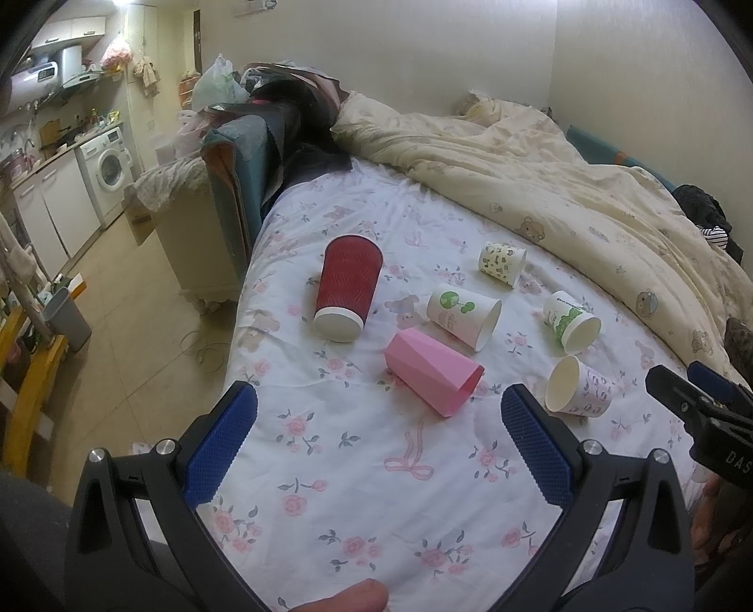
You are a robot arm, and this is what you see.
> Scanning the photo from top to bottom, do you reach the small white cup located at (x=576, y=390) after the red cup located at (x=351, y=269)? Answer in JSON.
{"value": "yes"}
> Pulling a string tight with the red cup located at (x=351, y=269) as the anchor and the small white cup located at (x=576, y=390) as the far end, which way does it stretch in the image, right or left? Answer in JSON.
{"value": "right"}
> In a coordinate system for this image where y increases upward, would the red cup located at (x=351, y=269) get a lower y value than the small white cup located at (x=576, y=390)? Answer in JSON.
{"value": "no"}
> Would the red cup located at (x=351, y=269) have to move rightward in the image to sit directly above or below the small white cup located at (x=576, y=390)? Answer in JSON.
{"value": "yes"}
